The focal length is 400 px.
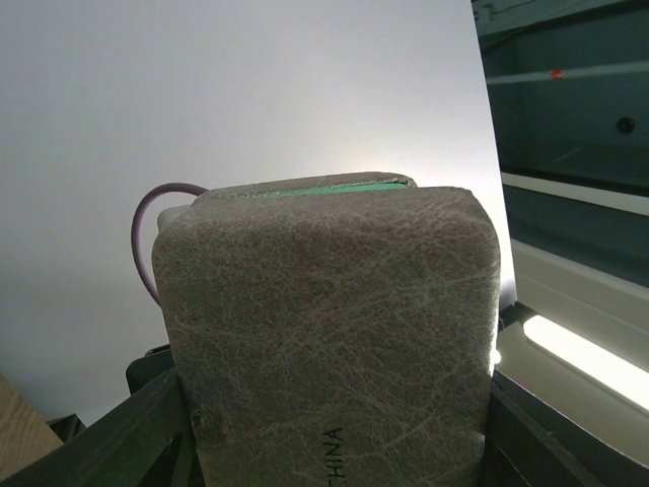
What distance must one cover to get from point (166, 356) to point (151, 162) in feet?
1.629

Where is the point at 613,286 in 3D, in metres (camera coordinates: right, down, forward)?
(1.282, 0.179, 1.771)

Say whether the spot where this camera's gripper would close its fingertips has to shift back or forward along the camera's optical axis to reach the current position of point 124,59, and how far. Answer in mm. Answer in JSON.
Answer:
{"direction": "forward", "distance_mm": 453}

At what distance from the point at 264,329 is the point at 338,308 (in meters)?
0.015

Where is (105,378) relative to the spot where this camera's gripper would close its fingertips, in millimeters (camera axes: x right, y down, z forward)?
(-376, 188, 569)

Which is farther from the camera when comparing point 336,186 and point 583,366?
point 583,366

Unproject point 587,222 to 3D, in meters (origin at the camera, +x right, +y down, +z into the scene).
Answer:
(1.358, -0.127, 2.062)

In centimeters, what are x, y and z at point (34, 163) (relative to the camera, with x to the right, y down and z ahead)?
(-40.5, -11.5, 54.2)

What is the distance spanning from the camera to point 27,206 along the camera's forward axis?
1.812 feet

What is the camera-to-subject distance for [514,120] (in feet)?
7.446

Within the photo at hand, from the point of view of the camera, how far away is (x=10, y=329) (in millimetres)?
585

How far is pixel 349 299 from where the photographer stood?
0.073m

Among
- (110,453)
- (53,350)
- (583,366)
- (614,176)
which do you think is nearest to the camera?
(110,453)

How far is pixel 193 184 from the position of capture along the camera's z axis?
2.049 ft

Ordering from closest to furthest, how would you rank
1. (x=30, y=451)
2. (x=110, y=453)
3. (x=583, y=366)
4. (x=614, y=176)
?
(x=110, y=453) < (x=30, y=451) < (x=583, y=366) < (x=614, y=176)

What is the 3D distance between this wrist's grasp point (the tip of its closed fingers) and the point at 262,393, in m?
0.020

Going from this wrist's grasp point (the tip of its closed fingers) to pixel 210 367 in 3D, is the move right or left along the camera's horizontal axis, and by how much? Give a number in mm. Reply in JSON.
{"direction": "left", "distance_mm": 25}

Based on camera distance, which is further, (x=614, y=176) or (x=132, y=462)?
(x=614, y=176)

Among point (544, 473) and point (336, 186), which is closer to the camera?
point (544, 473)

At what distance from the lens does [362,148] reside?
28.44 inches

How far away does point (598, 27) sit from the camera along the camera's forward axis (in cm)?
160.7

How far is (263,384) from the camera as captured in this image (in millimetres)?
80

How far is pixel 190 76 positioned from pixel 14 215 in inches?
12.42

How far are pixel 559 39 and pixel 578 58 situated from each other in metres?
0.122

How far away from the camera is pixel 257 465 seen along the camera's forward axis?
8.8cm

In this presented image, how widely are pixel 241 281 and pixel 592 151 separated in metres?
2.494

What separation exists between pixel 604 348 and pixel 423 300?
53.04 inches
